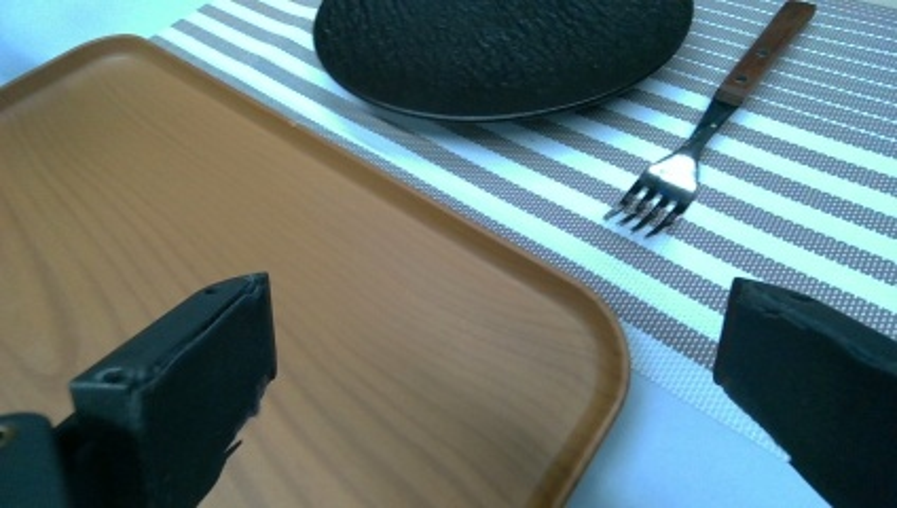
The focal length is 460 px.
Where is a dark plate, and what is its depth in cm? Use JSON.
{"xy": [441, 58], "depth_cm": 25.7}
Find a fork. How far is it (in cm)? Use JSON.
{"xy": [654, 202], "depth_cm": 19.7}
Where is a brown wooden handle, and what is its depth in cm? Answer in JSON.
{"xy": [792, 24], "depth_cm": 24.3}
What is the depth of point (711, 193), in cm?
19.7
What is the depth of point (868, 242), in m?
0.175
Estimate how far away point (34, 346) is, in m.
0.185
